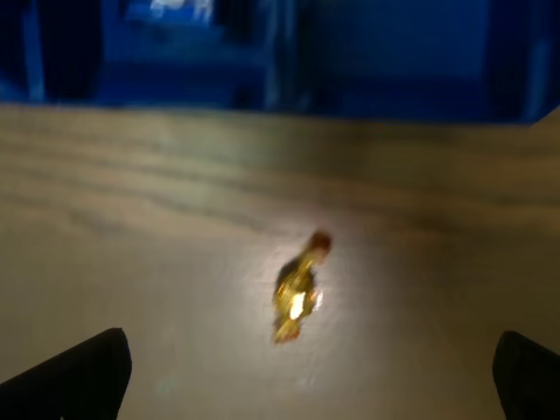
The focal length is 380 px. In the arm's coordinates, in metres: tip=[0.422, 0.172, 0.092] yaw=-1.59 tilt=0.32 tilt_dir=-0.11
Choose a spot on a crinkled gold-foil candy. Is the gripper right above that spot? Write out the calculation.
Crinkled gold-foil candy: pixel (299, 292)
Spot straight below the gripper: (313, 236)
Gap right in the image ≈ -0.006 m
Gap up in the image ≈ -0.027 m
Image right, in the arm's axes = (cos(yaw), sin(yaw)) = (cos(-1.59), sin(-1.59)) = (-0.019, -1.000)
Image up, in the arm's axes = (-sin(yaw), cos(yaw)) = (1.000, -0.019)
Move = gap right × image right + gap up × image up = -0.006 × (-0.019, -1.000) + (-0.027) × (1.000, -0.019) = (-0.027, 0.007) m
Goal = tip + move = (0.422, 0.172) + (-0.027, 0.007) = (0.395, 0.179) m
Length of the move = √((-0.027)² + 0.007²) = 0.028 m
Lined up (within 0.02 m)? 0.028 ≥ 0.02, so no
